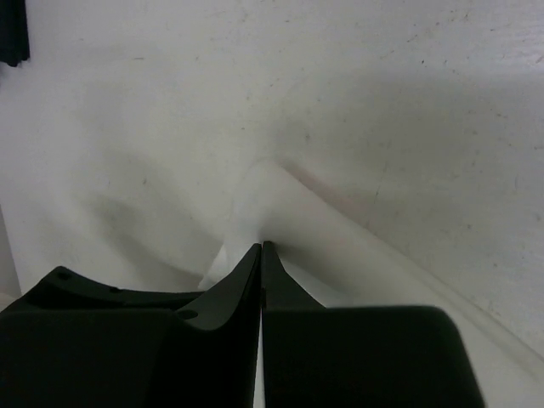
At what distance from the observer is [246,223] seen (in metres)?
0.196

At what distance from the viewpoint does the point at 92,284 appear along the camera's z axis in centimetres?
20.9

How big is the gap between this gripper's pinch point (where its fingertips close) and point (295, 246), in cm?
3.2

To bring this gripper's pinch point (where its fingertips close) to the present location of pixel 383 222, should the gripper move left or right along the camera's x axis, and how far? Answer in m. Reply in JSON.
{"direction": "right", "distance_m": 0.054}

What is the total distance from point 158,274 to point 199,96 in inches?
6.01

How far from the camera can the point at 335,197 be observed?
159 mm

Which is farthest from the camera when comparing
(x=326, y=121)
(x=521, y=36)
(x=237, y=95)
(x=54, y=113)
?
(x=54, y=113)

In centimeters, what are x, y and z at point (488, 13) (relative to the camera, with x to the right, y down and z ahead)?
(7.0, -6.4, 10.8)

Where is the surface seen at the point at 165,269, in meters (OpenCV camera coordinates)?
(-0.086, 0.049, 0.266)

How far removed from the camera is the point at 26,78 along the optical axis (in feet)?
1.108

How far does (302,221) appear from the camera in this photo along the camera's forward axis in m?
0.171

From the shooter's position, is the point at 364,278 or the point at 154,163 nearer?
the point at 364,278

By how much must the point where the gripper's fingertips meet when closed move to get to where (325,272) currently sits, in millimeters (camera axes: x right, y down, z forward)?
(31, 14, 20)

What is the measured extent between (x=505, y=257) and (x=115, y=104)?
0.858ft

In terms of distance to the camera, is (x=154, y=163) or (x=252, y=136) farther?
(x=154, y=163)

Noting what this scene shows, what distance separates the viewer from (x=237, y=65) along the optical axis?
0.572 feet

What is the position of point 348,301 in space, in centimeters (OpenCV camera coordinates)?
(3.7, 4.7, 16.6)

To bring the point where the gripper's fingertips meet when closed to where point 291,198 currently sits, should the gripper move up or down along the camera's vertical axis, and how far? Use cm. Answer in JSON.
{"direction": "up", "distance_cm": 2.4}

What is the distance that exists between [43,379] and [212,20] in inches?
7.34

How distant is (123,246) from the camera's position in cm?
30.0

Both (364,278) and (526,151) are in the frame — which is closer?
(526,151)

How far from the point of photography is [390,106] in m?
0.134

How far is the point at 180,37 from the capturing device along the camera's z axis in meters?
0.194

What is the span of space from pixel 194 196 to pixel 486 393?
0.606 ft

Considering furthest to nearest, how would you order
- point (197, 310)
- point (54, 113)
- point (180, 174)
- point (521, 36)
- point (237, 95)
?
point (54, 113)
point (180, 174)
point (237, 95)
point (521, 36)
point (197, 310)

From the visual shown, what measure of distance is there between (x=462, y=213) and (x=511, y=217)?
0.051 ft

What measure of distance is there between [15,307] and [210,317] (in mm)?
153
